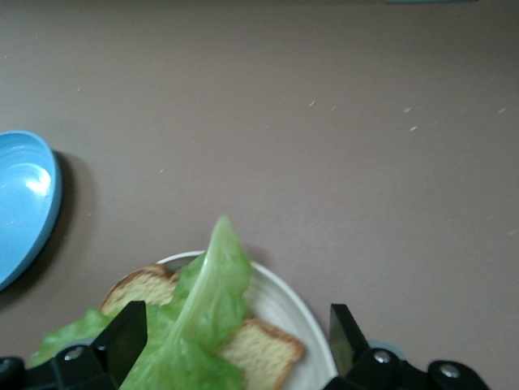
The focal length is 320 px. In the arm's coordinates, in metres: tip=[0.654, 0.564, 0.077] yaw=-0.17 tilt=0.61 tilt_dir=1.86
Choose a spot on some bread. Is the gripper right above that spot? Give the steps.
Bread: pixel (259, 353)
Where the gripper would land: (273, 316)
Gap right in the picture ≈ -0.007 m
Gap up in the picture ≈ -0.023 m
Picture right, in the arm's axes = (cos(yaw), sin(yaw)) = (cos(-0.17), sin(-0.17)) = (0.986, -0.169)
Picture up, in the arm's axes = (-sin(yaw), cos(yaw)) = (0.169, 0.986)
Move = gap right × picture right + gap up × picture up = -0.007 × (0.986, -0.169) + (-0.023) × (0.169, 0.986) = (-0.011, -0.021) m
Goal = tip + move = (0.654, 0.564) + (-0.011, -0.021) = (0.643, 0.543) m
Length of the move = √((-0.011)² + (-0.021)²) = 0.024 m
Lined up (within 0.02 m)? 0.024 ≥ 0.02, so no
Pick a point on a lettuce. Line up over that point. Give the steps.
Lettuce: pixel (199, 317)
Where the gripper would land: (273, 316)
Gap right in the picture ≈ -0.036 m
Gap up in the picture ≈ -0.001 m
Picture right, in the arm's axes = (cos(yaw), sin(yaw)) = (cos(-0.17), sin(-0.17)) = (0.986, -0.169)
Picture up, in the arm's axes = (-sin(yaw), cos(yaw)) = (0.169, 0.986)
Move = gap right × picture right + gap up × picture up = -0.036 × (0.986, -0.169) + (-0.001) × (0.169, 0.986) = (-0.036, 0.005) m
Goal = tip + move = (0.654, 0.564) + (-0.036, 0.005) = (0.618, 0.569) m
Length of the move = √((-0.036)² + 0.005²) = 0.036 m
Lined up to begin with (within 0.02 m)? 0.036 ≥ 0.02, so no
